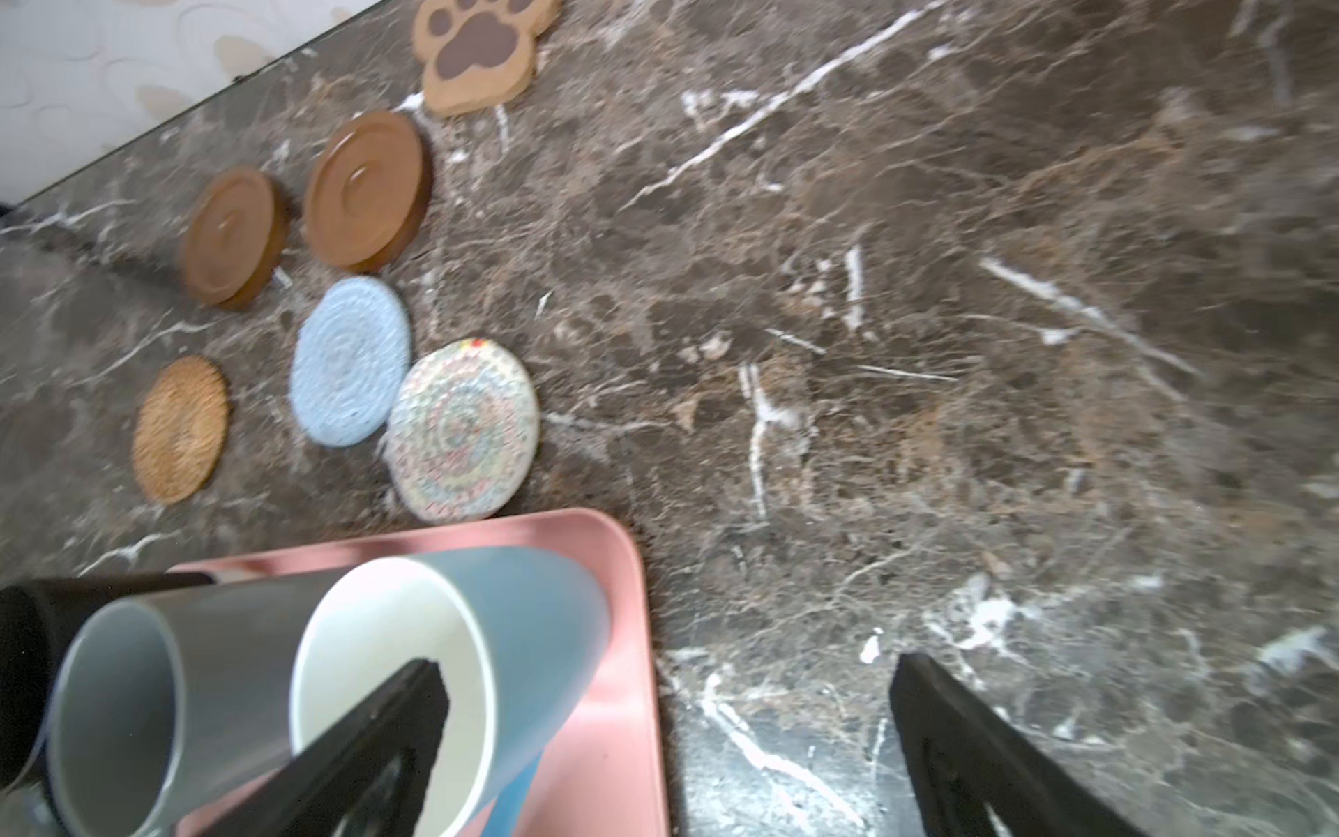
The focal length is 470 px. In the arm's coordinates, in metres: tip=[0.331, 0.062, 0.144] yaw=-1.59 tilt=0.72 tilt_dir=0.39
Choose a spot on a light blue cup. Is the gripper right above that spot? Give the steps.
Light blue cup: at (499, 612)
Spot straight below the gripper: (760, 583)
Error right in the image ≈ -0.069 m
Error up in the image ≈ 0.002 m
Image right, in the arm's axes = (cos(yaw), sin(yaw)) = (cos(-1.59), sin(-1.59)) = (-0.019, -1.000)
Image up, in the arm's axes = (-sin(yaw), cos(yaw)) = (1.000, -0.019)
Move = error right × image right + error up × image up = -0.069 × (-0.019, -1.000) + 0.002 × (1.000, -0.019) = (0.003, 0.069) m
Target = tip + move = (0.331, 0.062) + (0.003, 0.069) = (0.334, 0.131) m
Length of the move = √(0.003² + 0.069²) = 0.069 m
Lined up (within 0.02 m)? 0.069 ≥ 0.02, so no
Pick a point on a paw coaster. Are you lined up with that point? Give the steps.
Paw coaster: at (471, 36)
Spot straight below the gripper: (760, 583)
Error right in the image ≈ -0.178 m
Error up in the image ≈ 0.330 m
Image right, in the arm's axes = (cos(yaw), sin(yaw)) = (cos(-1.59), sin(-1.59)) = (-0.019, -1.000)
Image up, in the arm's axes = (-sin(yaw), cos(yaw)) = (1.000, -0.019)
Move = error right × image right + error up × image up = -0.178 × (-0.019, -1.000) + 0.330 × (1.000, -0.019) = (0.333, 0.172) m
Target = tip + move = (0.331, 0.062) + (0.333, 0.172) = (0.664, 0.234) m
Length of the move = √(0.333² + 0.172²) = 0.375 m
Lined up (within 0.02 m)? 0.375 ≥ 0.02, so no
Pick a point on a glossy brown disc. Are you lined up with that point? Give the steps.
Glossy brown disc: at (369, 187)
Spot straight below the gripper: (760, 583)
Error right in the image ≈ -0.261 m
Error up in the image ≈ 0.242 m
Image right, in the arm's axes = (cos(yaw), sin(yaw)) = (cos(-1.59), sin(-1.59)) = (-0.019, -1.000)
Image up, in the arm's axes = (-sin(yaw), cos(yaw)) = (1.000, -0.019)
Move = error right × image right + error up × image up = -0.261 × (-0.019, -1.000) + 0.242 × (1.000, -0.019) = (0.247, 0.256) m
Target = tip + move = (0.331, 0.062) + (0.247, 0.256) = (0.578, 0.318) m
Length of the move = √(0.247² + 0.256²) = 0.356 m
Lined up (within 0.02 m)? 0.356 ≥ 0.02, so no
